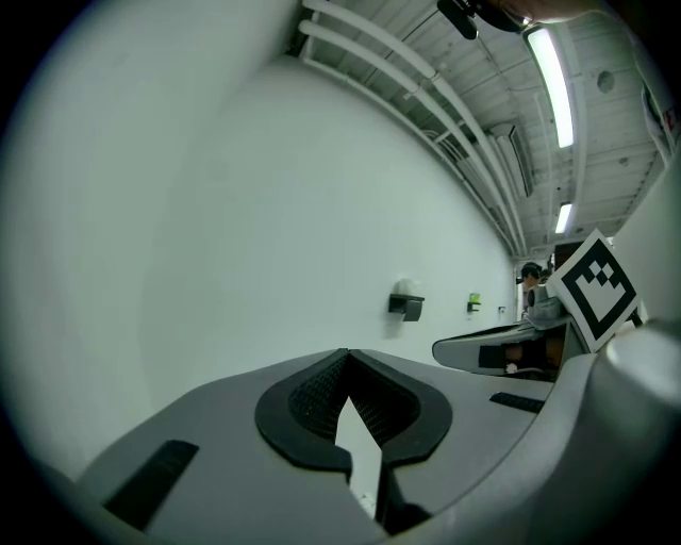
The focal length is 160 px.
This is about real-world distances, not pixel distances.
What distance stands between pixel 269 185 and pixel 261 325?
1.749 feet

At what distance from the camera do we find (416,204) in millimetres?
1014

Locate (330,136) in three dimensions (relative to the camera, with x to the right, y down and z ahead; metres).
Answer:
(-0.080, -0.714, 0.715)

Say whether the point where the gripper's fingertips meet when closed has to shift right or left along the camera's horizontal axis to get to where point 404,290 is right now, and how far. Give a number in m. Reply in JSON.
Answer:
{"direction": "right", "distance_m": 0.294}

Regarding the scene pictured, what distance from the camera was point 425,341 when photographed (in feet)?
3.155

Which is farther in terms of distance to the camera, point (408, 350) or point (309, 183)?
point (408, 350)

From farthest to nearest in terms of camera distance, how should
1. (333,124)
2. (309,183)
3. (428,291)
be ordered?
(428,291) > (333,124) > (309,183)

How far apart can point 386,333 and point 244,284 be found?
69.9 centimetres

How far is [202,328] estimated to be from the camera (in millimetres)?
417

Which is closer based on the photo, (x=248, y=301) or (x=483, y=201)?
(x=248, y=301)

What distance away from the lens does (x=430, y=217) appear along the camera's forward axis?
42.88 inches

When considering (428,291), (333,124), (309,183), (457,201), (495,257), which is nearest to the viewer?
(309,183)

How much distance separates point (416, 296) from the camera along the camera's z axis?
2.582 feet

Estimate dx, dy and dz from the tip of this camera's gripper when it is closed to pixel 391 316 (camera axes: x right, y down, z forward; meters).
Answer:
(0.235, 0.195, 0.711)

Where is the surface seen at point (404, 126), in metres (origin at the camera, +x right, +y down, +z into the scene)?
(0.512, -1.242, 1.065)

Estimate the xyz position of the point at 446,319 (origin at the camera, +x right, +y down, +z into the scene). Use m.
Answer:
(0.792, 0.391, 1.115)

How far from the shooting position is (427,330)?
3.207 feet

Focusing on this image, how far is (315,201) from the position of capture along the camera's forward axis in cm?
65.7

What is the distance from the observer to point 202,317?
42.2 centimetres

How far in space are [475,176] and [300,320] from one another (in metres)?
2.365

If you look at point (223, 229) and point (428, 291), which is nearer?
point (223, 229)

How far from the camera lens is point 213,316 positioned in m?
0.441

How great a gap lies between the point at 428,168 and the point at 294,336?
1582 mm

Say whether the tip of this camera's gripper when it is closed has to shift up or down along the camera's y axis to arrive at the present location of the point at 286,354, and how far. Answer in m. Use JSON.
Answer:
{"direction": "down", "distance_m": 0.270}

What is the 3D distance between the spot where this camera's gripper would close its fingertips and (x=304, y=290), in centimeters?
52.7

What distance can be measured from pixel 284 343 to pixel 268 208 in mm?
517

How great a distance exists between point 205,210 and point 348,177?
0.646 meters
